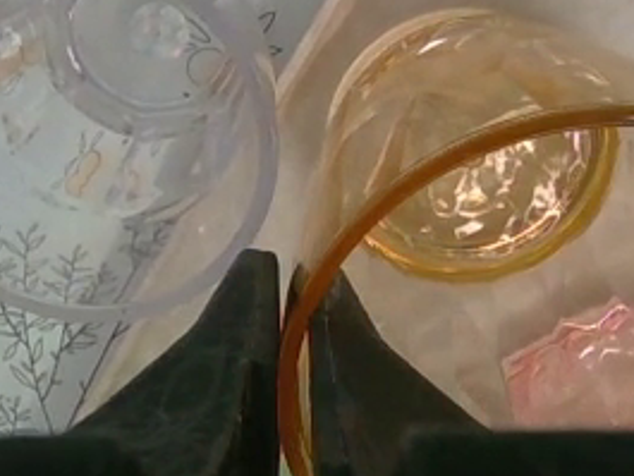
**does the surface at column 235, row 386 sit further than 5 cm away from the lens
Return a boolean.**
true

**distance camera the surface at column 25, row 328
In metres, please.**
0.244 m

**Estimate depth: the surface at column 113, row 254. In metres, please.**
0.231 m

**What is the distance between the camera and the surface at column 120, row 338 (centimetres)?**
24.1 cm

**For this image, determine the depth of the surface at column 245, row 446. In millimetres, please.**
79 mm

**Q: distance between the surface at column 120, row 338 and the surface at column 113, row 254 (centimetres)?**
2.4 cm

